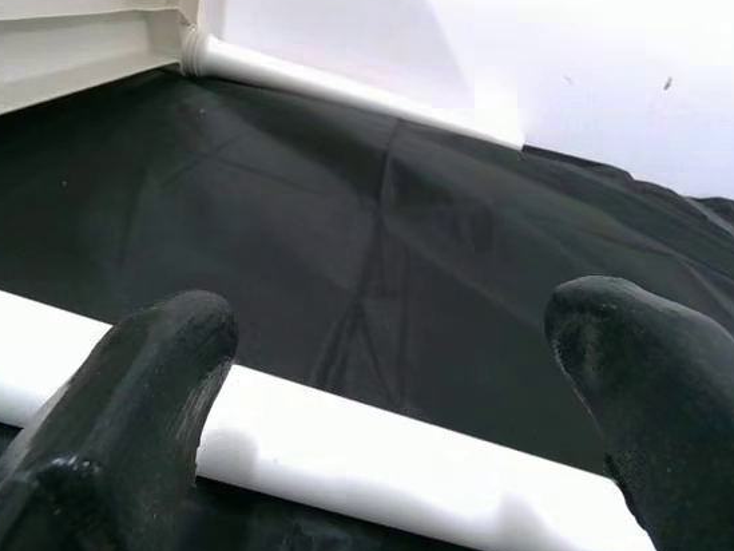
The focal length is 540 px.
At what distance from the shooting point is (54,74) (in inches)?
14.35

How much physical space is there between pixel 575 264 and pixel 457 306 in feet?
0.36

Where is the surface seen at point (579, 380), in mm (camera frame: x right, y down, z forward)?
(36, 18, 95)

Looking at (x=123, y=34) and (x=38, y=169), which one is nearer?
(x=38, y=169)

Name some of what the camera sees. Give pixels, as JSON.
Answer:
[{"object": "leg", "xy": [361, 452]}]

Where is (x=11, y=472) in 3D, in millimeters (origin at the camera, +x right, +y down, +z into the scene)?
(-38, 21, 56)

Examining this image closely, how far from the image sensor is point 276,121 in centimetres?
46.3

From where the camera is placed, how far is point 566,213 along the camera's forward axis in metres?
0.41

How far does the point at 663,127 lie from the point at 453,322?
505mm

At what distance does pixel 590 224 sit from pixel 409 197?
5.61 inches

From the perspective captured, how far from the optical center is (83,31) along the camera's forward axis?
388mm

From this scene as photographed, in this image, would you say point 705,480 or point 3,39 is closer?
point 705,480

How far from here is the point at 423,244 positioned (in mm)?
310

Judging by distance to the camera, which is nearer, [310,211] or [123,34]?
[310,211]

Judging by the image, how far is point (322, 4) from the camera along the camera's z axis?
589 mm

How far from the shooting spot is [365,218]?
323 millimetres

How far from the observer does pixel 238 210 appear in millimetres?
289

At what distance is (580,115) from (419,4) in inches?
8.74
